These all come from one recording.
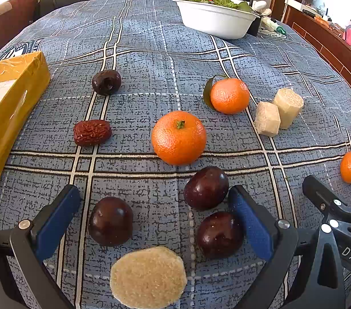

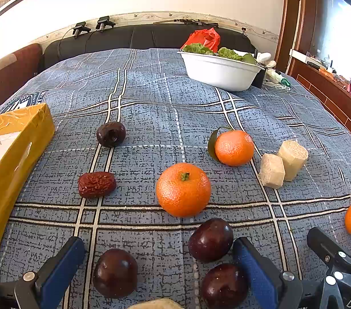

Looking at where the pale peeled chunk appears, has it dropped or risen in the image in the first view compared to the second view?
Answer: risen
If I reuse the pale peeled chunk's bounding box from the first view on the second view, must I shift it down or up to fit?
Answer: down
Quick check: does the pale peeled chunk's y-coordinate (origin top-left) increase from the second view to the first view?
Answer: no
